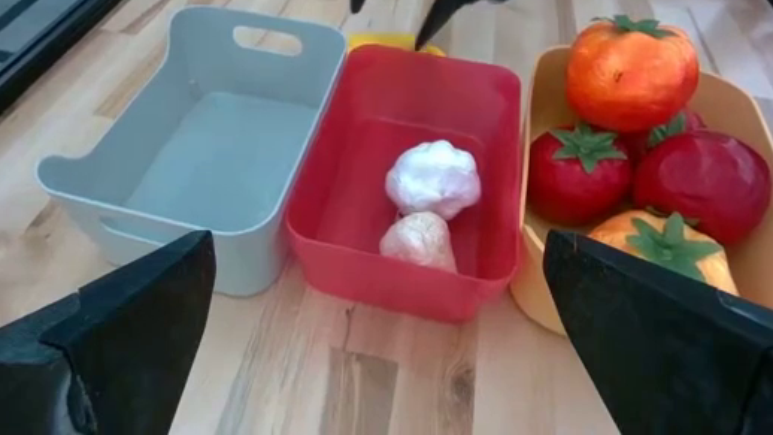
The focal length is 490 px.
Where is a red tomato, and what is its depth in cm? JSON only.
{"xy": [705, 180], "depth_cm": 26.4}
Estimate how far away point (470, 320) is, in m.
0.292
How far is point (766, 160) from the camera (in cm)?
28.7
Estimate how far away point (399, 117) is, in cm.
40.4
